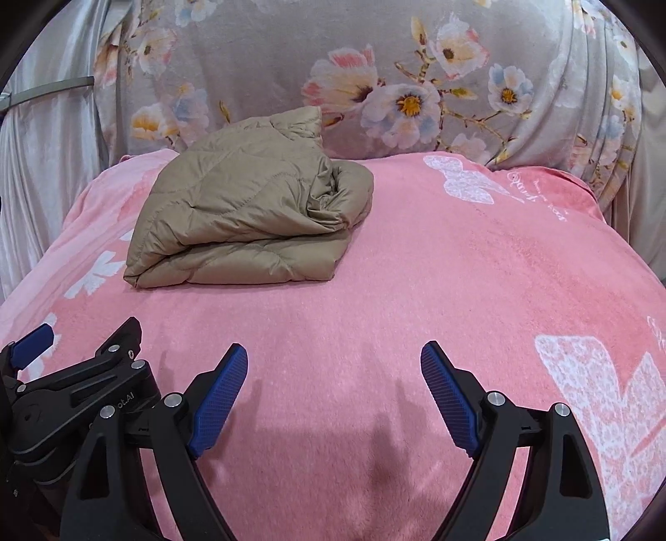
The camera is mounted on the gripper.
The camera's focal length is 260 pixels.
* **est. distance the spot at pixel (238, 174) to the spot at pixel (406, 182) (mm):** 335
* **real distance the spot at pixel (393, 315) to the spot at pixel (344, 449) (mm):** 112
* **depth reading for the spot at pixel (195, 282) (mm):** 227
* **the spot at pixel (195, 282) distance from the spot at pixel (240, 425) (mm):** 152
* **which nearer the spot at pixel (240, 425) or the spot at pixel (268, 319):** spot at pixel (240, 425)
* **distance camera to the spot at pixel (344, 449) (mm):** 120
